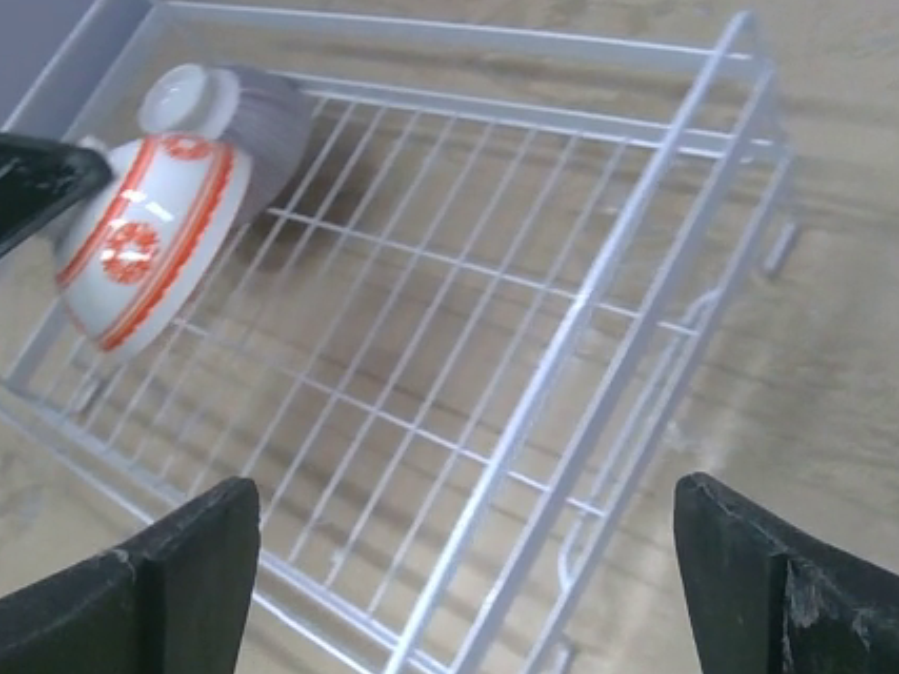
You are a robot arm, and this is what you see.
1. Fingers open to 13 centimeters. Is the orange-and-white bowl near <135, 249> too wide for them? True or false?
False
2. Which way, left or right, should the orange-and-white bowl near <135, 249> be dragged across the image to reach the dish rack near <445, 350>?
Right
